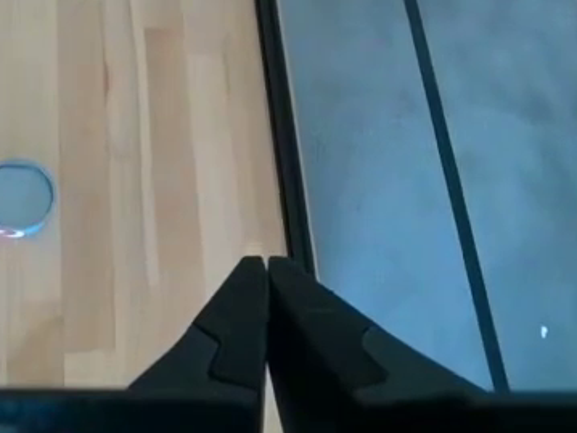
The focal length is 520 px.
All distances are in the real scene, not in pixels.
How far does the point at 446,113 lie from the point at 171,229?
179.0cm

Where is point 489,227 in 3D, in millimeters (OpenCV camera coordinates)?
(730, 39, 2074)

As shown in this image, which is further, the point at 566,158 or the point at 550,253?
the point at 566,158

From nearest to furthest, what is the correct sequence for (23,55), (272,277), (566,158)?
(272,277) → (23,55) → (566,158)

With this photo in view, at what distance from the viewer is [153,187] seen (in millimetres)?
521

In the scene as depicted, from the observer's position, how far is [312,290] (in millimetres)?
91

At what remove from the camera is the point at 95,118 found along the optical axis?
19.88 inches

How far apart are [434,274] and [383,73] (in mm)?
746

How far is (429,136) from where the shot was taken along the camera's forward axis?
203.1cm

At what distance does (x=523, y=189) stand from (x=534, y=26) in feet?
2.835

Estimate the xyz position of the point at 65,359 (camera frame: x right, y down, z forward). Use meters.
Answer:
(-0.197, 0.127, 0.441)

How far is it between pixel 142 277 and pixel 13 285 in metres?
0.118

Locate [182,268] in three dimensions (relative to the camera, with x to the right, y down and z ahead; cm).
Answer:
(-10.7, 5.1, 51.7)

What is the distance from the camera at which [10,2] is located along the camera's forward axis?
1.590ft

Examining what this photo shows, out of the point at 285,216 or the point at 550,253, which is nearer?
the point at 285,216

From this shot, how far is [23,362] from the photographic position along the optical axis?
0.422 m

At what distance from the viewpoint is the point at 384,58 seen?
6.592 feet

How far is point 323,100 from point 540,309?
113.2 centimetres

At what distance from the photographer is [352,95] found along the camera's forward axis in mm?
1880

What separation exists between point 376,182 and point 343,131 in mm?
209

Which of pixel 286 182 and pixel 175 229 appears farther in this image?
pixel 286 182

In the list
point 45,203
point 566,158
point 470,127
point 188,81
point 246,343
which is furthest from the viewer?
point 566,158

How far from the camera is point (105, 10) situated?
0.539m
